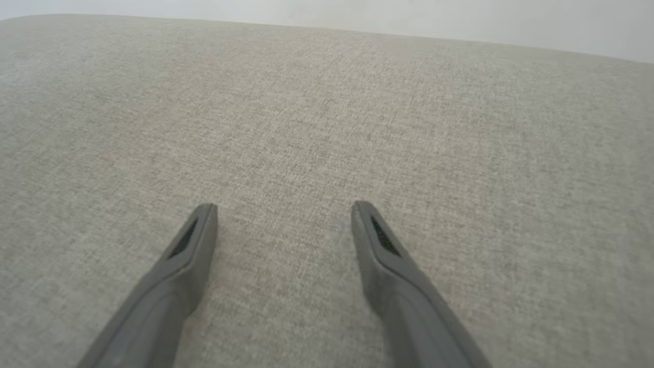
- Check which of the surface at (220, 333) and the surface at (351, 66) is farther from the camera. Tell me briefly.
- Probably the surface at (351, 66).
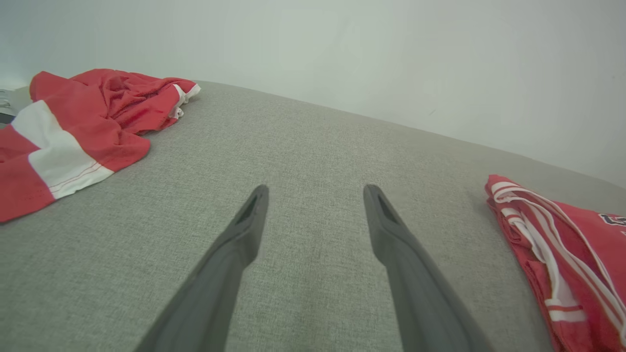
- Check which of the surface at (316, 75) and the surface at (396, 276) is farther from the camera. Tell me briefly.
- Probably the surface at (316, 75).
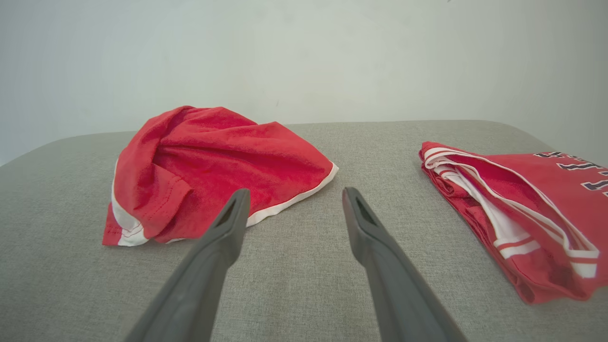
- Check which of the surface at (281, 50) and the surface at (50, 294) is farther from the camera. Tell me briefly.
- Probably the surface at (281, 50).
